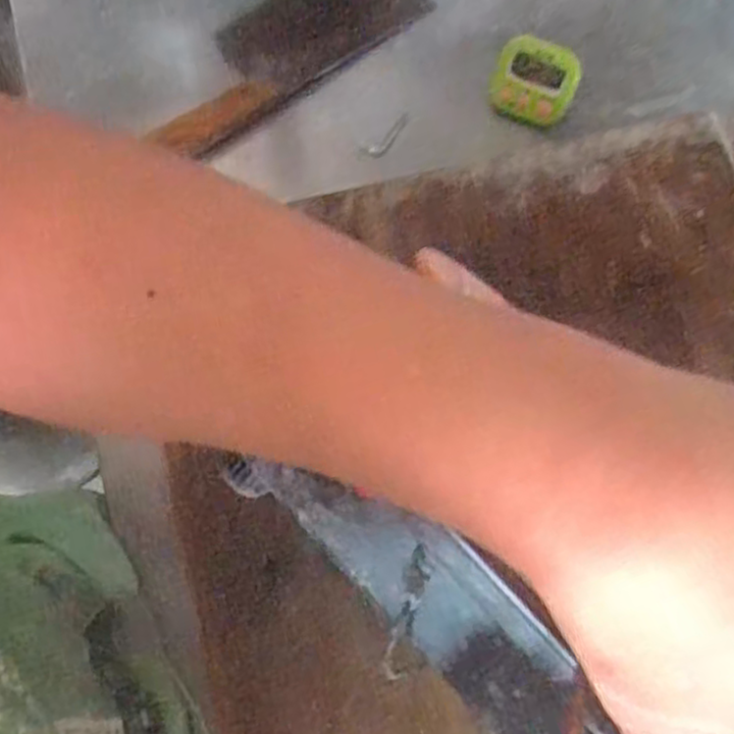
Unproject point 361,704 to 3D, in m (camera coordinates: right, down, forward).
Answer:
(-0.003, 0.194, 0.427)

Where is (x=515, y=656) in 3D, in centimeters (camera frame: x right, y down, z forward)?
(5.4, 10.5, 26.8)

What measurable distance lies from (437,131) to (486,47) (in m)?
0.08

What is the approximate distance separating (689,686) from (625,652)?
1.4 cm

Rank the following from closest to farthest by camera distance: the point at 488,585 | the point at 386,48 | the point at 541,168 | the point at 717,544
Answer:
1. the point at 717,544
2. the point at 488,585
3. the point at 541,168
4. the point at 386,48

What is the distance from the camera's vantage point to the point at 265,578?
452 millimetres

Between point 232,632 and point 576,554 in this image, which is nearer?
point 576,554

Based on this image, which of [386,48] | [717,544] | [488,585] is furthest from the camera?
[386,48]

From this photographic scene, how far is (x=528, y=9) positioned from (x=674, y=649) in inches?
23.90

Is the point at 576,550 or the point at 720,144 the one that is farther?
the point at 720,144

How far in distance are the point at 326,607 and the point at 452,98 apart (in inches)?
16.16

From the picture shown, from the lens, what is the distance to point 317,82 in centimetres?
60.5

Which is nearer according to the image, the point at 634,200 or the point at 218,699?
the point at 218,699

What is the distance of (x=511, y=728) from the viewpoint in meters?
0.27

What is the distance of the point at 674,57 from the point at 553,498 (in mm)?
590

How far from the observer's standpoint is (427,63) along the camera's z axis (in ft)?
2.03

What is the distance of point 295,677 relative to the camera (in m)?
0.44

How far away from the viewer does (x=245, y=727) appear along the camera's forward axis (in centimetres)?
42.8

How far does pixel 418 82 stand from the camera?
611 millimetres

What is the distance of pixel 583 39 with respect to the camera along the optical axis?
0.63 m

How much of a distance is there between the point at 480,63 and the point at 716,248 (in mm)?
240

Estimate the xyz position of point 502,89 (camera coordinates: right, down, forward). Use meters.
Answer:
(0.108, -0.220, 0.589)

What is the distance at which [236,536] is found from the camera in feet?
1.50
